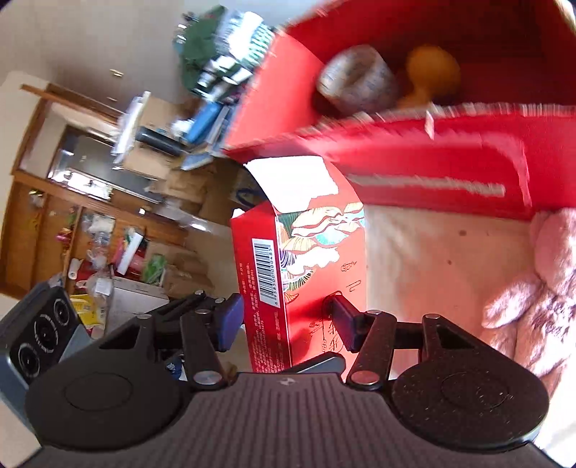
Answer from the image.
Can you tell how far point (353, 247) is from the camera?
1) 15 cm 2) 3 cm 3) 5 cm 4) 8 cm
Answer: 1
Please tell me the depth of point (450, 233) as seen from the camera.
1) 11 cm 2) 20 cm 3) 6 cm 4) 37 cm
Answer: 2
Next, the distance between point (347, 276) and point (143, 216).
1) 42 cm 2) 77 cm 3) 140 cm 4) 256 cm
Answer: 4
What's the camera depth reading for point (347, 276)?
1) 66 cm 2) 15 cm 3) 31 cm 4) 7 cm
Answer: 2
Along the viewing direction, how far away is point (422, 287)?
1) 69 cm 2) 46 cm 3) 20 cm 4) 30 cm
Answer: 3
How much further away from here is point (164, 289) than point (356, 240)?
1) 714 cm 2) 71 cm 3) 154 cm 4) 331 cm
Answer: 3
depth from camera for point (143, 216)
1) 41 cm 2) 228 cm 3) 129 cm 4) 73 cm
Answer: 2
